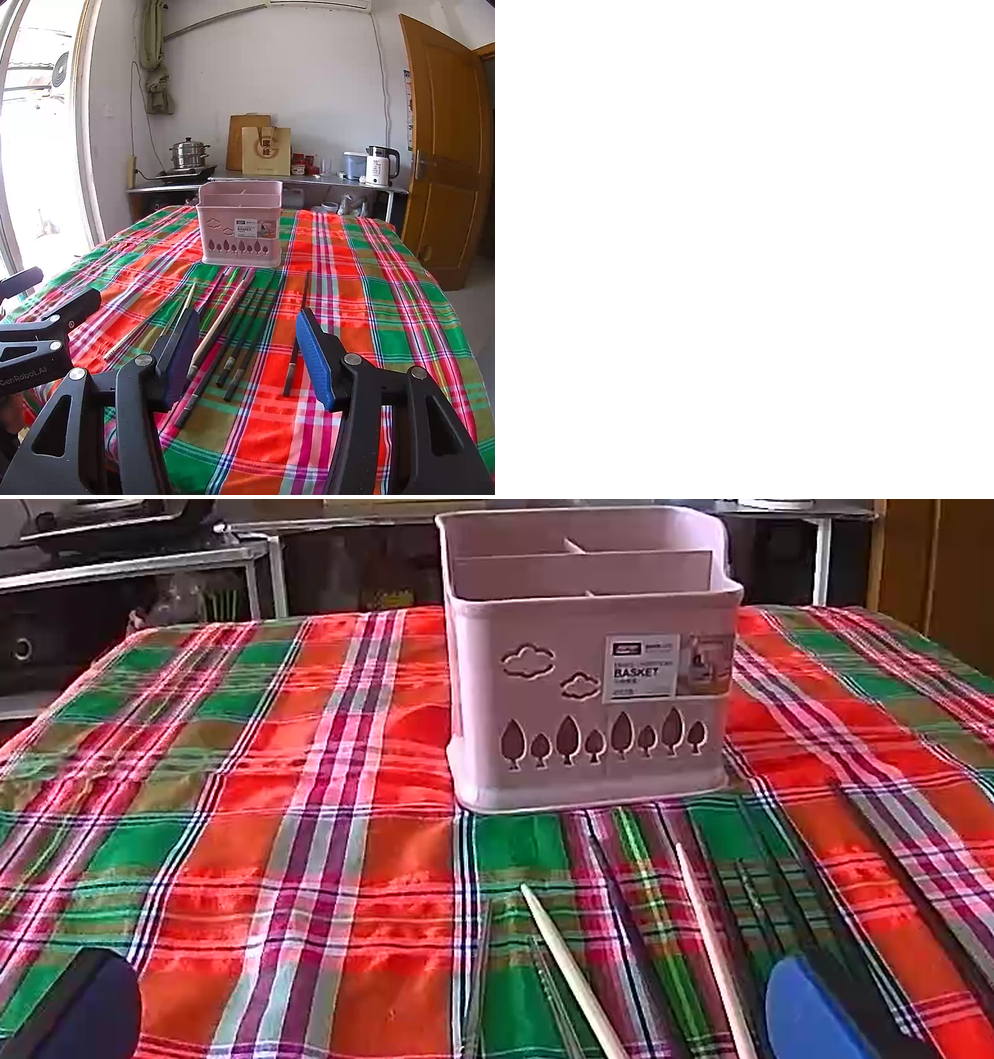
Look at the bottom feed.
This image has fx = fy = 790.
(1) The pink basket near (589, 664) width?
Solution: about 5.7 in
